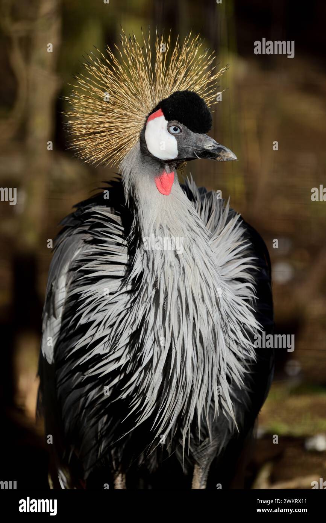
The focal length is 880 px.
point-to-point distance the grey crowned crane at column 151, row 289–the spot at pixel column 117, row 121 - 20 centimeters.
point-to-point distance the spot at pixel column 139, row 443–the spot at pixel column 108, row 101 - 41 centimeters.
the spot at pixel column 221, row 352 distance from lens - 98 centimeters.
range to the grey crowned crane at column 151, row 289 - 95 centimeters.
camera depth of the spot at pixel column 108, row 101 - 101 centimeters.
